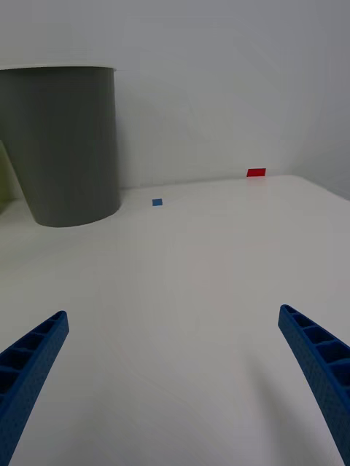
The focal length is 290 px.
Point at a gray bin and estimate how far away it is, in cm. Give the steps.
Pixel: (61, 142)
Endpoints: (54, 67), (63, 227)
Span in pixels = sqrt((63 - 54)^2 + (227 - 67)^2) = 160 px
Actual span: about 23.0 cm
Distance = focal length * actual span / span in pixels = 290 * 23.0 / 160 = 41.7 cm
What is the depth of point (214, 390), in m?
0.200
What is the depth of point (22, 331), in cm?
26.1
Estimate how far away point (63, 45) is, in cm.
50.0
